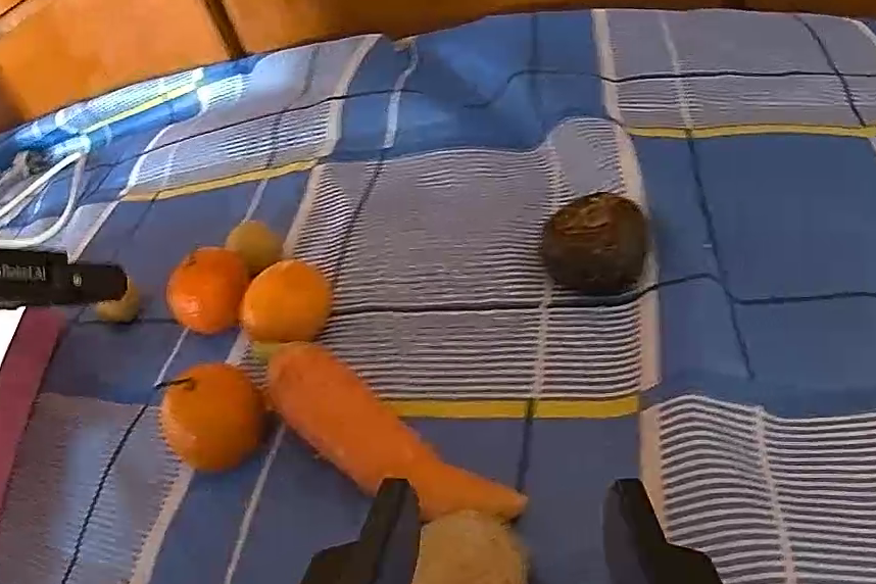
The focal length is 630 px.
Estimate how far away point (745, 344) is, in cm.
20.6
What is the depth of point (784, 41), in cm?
32.0
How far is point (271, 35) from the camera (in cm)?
43.9
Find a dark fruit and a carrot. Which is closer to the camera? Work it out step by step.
Dark fruit: at (592, 241), depth ≈ 22.8 cm
Carrot: at (380, 432), depth ≈ 19.0 cm
Depths: 19.0 < 22.8
Closer: carrot
